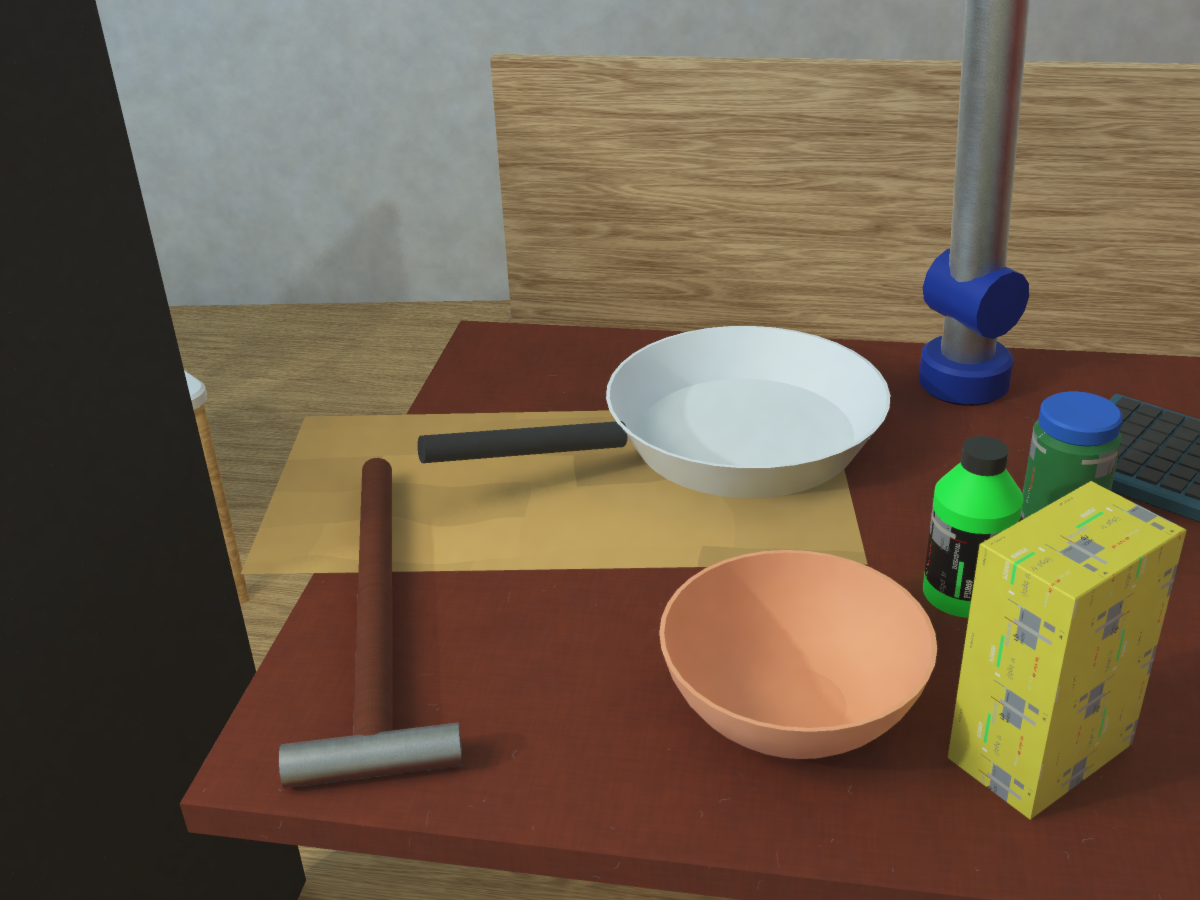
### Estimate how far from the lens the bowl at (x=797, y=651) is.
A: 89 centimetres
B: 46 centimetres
A

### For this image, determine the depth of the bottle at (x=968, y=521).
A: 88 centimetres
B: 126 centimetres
A

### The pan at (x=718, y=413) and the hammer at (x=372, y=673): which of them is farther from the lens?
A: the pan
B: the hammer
A

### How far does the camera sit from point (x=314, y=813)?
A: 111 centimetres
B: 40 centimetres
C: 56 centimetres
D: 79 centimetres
D

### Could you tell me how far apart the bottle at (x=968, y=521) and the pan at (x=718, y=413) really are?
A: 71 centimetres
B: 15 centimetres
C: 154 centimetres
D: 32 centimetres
D

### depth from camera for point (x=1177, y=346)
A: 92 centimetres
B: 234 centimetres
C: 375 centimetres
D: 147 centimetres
D

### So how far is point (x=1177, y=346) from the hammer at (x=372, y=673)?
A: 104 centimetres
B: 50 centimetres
A

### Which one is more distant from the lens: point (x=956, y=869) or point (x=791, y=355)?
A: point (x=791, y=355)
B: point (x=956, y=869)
A

